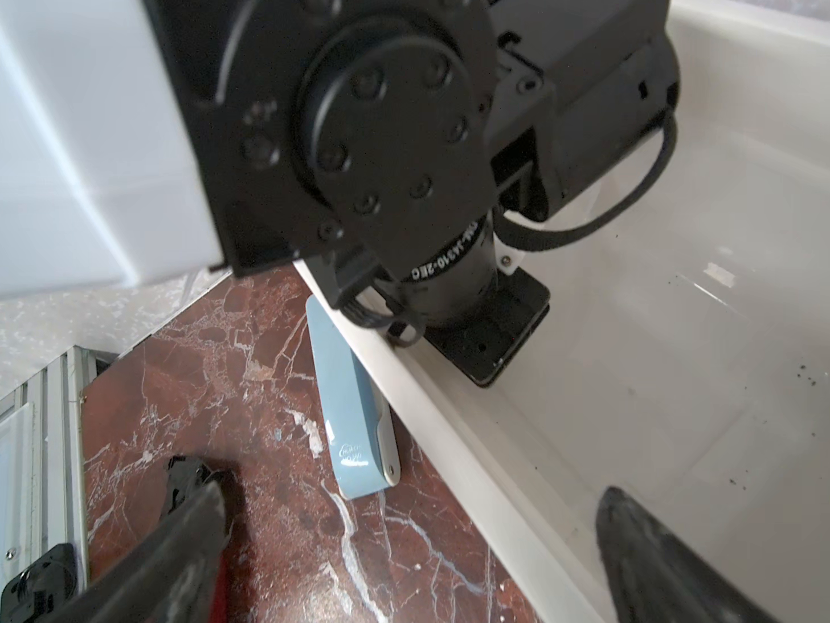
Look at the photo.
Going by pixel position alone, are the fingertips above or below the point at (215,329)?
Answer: below
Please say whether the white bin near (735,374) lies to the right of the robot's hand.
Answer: yep
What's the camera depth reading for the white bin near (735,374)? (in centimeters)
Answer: 26.0 cm
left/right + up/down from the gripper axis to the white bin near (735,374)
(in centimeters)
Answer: right 22.7 cm and down 8.1 cm
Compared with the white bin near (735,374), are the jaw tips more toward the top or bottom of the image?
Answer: bottom
